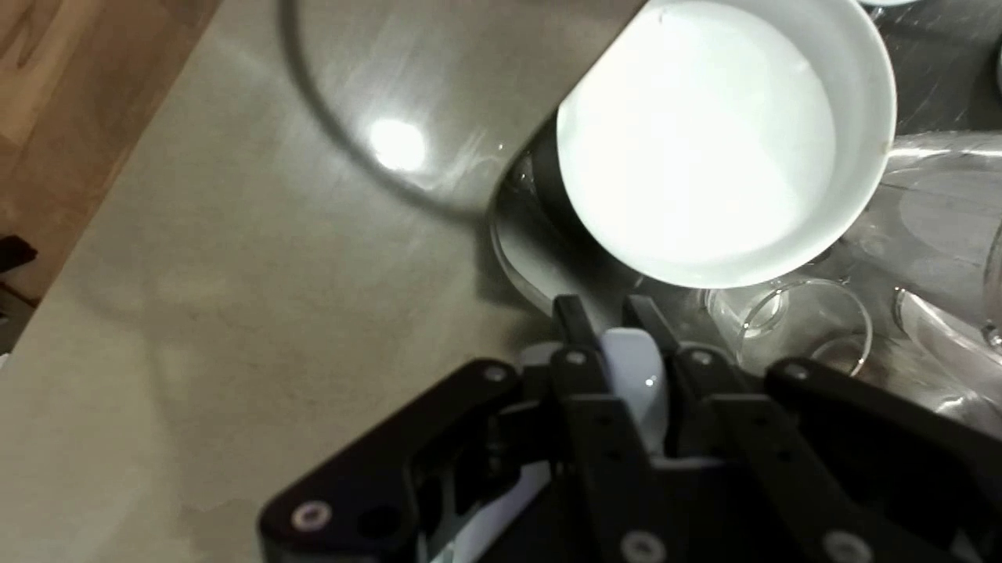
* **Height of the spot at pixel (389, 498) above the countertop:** 11.2 cm
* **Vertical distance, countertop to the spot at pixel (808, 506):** 12.0 cm
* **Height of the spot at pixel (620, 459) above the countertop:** 11.1 cm
